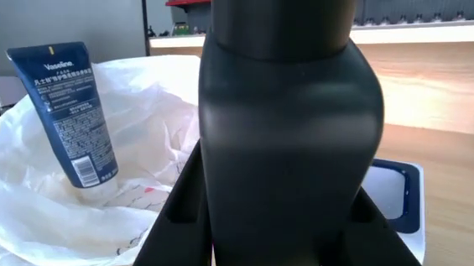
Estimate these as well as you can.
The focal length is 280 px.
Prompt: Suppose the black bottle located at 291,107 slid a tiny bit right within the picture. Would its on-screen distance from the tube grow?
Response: Yes.

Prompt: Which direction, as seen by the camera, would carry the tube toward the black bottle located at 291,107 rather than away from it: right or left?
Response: Right.

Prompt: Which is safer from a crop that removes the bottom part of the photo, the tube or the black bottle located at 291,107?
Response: The tube.

